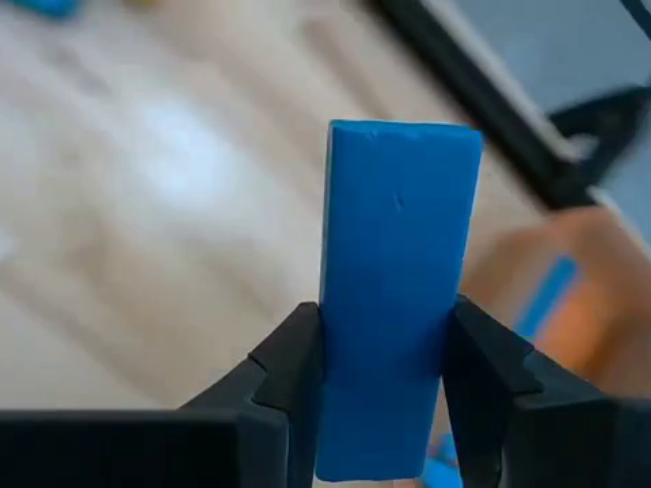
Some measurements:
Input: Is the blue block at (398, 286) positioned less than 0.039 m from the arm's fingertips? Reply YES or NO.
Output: YES
